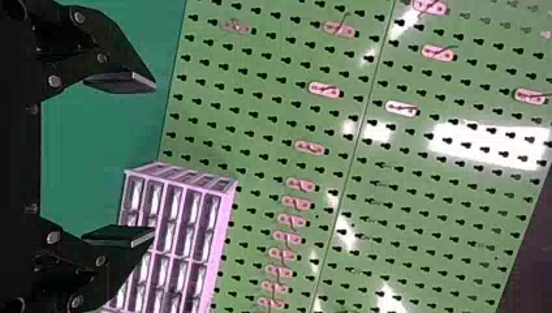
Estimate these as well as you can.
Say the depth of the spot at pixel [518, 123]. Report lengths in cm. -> 70.3 cm
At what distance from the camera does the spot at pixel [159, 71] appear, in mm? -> 641 mm
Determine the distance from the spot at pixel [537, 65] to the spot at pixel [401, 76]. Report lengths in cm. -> 32.8 cm
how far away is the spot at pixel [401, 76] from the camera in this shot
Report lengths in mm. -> 697 mm
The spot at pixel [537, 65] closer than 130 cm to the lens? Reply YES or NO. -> YES
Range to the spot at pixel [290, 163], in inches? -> 28.9 in
